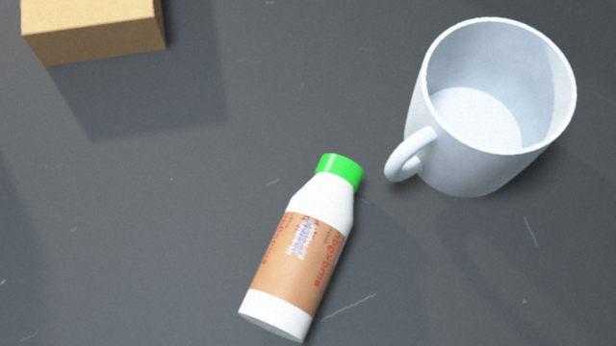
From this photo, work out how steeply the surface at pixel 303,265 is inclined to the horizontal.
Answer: 13 degrees
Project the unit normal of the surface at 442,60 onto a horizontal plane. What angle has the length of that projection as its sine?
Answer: 88 degrees
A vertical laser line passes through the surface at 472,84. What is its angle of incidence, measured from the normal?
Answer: 84 degrees
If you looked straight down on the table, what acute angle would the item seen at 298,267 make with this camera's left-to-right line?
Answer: 66 degrees
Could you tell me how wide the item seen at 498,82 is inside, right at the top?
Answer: 9 cm
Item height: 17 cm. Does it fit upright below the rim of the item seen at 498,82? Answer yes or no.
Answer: no
